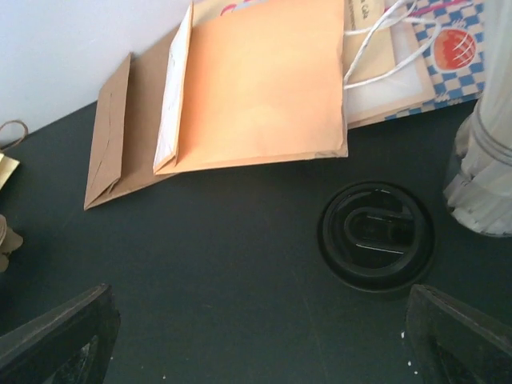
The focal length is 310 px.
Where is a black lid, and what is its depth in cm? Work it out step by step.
Pixel: (376, 228)
Endpoints: (376, 182), (376, 291)
Size in pixels = 291 − 182 = 109 px
Actual size ≈ 8.0 cm
Depth = focal length × actual size / size in pixels = 310 × 8.0 / 109 = 22.8 cm
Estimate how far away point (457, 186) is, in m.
0.238
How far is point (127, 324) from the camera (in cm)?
36.8
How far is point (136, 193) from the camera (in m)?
0.450
